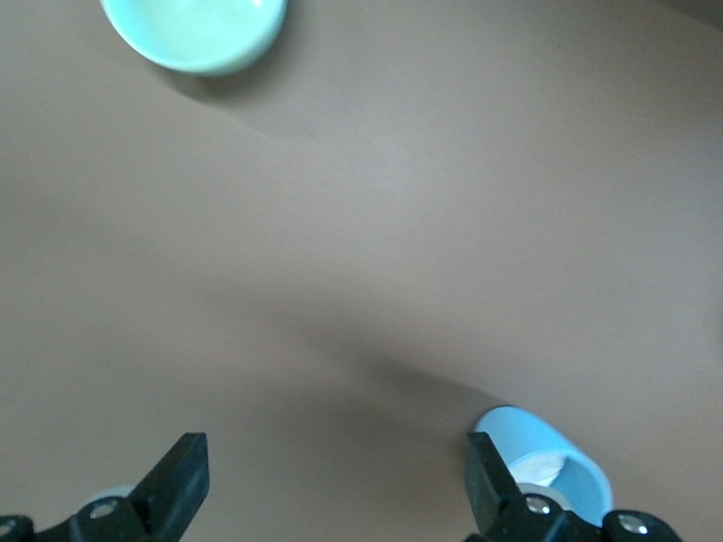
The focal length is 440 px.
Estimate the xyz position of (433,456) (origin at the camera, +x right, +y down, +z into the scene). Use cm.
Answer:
(6.1, 16.2, 39.0)

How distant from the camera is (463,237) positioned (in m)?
0.371

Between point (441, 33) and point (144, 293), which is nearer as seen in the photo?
point (441, 33)

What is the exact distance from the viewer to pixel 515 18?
0.353m

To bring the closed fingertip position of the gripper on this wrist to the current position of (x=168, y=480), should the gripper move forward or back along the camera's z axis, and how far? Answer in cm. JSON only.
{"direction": "back", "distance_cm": 4.3}

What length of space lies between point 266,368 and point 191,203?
15.7 cm

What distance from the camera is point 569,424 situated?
0.383 meters

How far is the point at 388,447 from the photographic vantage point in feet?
1.280

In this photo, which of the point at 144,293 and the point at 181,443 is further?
the point at 144,293

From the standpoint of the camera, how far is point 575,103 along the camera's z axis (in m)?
0.358

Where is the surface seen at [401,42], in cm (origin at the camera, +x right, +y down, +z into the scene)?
(3.0, -19.2, 35.7)

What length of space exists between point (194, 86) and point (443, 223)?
0.784 feet

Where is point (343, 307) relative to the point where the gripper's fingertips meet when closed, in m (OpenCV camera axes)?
(-0.008, -0.035, 0.215)

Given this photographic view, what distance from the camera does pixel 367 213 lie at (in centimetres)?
37.1

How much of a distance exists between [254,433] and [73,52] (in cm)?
36.3

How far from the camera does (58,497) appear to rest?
0.405 metres

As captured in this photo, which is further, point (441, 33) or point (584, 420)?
point (584, 420)

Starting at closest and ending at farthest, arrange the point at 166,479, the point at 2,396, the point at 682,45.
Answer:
the point at 166,479 → the point at 682,45 → the point at 2,396

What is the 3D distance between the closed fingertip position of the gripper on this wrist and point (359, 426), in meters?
0.236

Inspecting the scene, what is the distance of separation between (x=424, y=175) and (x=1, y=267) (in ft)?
1.251

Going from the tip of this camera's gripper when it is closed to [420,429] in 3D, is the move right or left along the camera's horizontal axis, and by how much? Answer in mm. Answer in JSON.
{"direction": "right", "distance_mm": 60}

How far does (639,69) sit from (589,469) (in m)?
0.315

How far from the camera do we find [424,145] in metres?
0.365

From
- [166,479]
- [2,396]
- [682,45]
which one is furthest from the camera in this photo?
[2,396]

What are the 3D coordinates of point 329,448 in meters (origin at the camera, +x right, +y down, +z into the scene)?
(-0.032, 0.155, 0.392)

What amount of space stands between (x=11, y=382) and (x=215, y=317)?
20.0 centimetres

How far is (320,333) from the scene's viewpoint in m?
0.382
